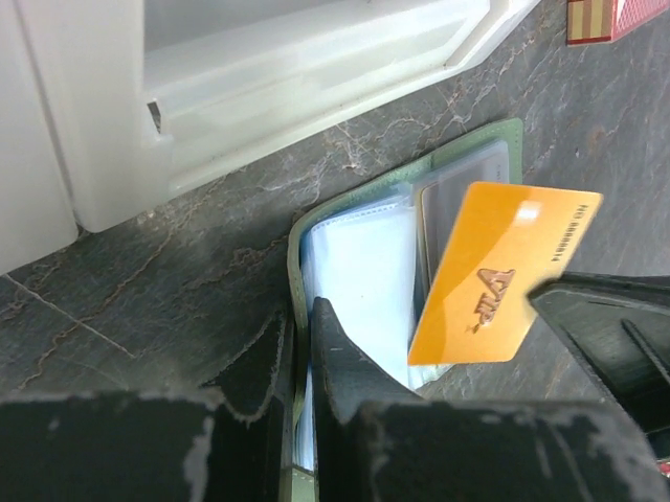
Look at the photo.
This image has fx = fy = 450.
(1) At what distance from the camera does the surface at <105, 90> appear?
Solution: I'd say 4.9 centimetres.
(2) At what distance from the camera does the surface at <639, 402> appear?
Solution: I'd say 20.0 centimetres.
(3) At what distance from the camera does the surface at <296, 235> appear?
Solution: I'd say 14.7 centimetres.
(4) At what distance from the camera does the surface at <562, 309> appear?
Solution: I'd say 18.5 centimetres.
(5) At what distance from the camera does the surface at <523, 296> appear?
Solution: I'd say 18.7 centimetres.
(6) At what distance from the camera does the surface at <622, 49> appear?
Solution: I'd say 27.0 centimetres.
